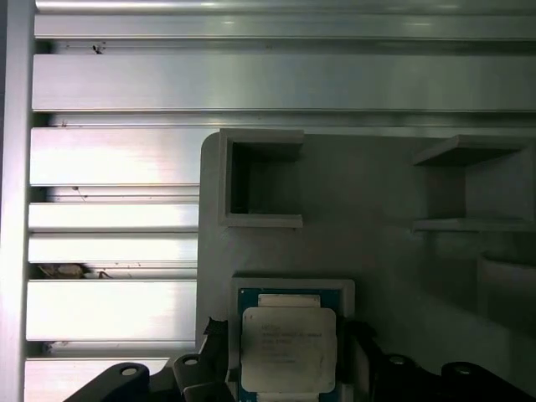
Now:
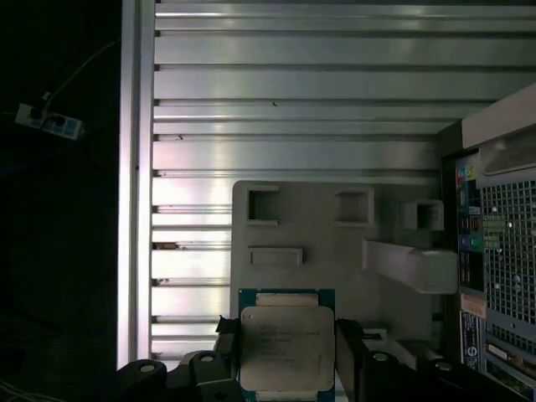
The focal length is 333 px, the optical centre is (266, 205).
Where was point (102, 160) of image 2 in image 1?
hidden
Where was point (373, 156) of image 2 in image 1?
[491, 87]
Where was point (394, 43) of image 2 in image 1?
out of view
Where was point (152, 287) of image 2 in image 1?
[28, 360]
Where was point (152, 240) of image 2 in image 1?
[28, 259]
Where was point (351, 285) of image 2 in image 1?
[453, 356]
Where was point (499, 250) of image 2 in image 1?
out of view
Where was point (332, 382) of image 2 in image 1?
on the gripper
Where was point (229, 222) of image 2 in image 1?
[191, 221]
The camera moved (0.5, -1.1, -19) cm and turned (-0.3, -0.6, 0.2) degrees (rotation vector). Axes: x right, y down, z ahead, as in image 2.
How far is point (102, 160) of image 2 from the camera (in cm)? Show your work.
Same point in image 1: hidden, so can't triangulate
Estimated depth ≈ 117.7 cm
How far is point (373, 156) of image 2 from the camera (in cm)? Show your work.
Same point in image 1: (491, 87)
Lens distortion: small
With the camera's turn undone = (491, 87) rotated by (0.3, 0.6, -0.2) degrees = (496, 83)
Parallax in x = 496 − 373 = 123 px
Pixels from centre = 496 − 266 = 230 px
Depth = (focal length × move right − pixels from centre × move ahead) / parallax = (333 × 0.5 − 230 × (-19)) / 123 = (166.5 − (-4370)) / 123 = 4536.5 / 123 = 36.9 cm
